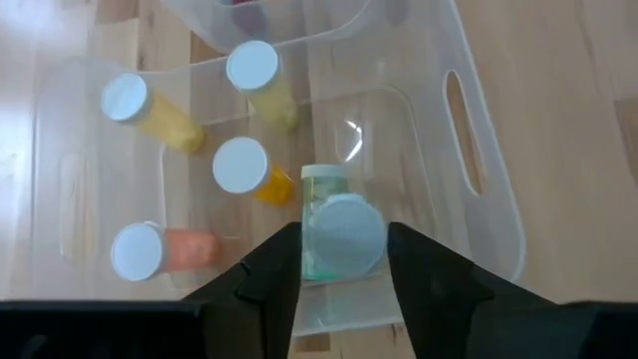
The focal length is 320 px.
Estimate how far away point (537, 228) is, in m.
0.190
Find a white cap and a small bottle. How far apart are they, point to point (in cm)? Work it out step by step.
White cap: pixel (240, 161), depth ≈ 14.8 cm
Small bottle: pixel (136, 106), depth ≈ 16.2 cm
Offset across the image ≈ 6.3 cm
Depth offset = 16.2 − 14.8 = 1.4 cm
Total distance = √(offset across the image² + depth offset²) = √(6.3² + 1.4²) = 6.5 cm
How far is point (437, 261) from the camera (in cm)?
7.6
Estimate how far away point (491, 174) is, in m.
0.200
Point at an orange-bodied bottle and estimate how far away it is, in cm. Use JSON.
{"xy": [154, 250], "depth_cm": 14.5}
